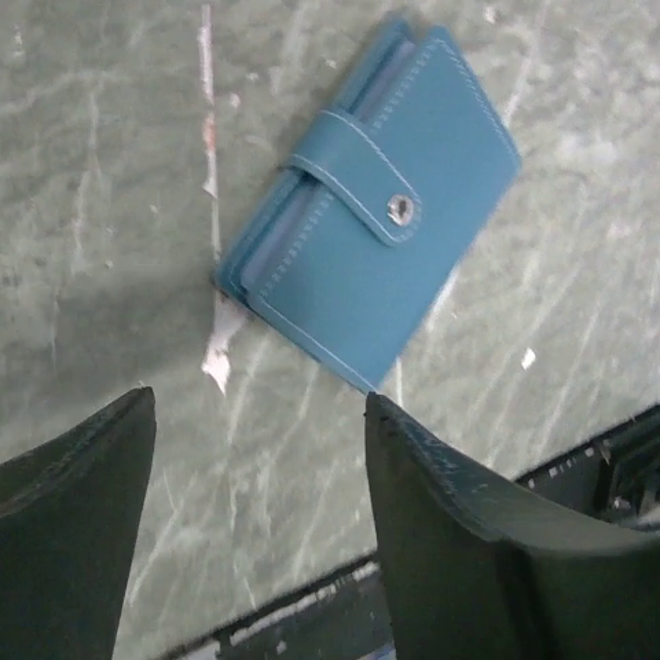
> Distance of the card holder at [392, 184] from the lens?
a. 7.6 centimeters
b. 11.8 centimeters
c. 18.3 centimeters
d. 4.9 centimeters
c
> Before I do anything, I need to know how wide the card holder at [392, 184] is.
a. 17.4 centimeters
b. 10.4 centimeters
b
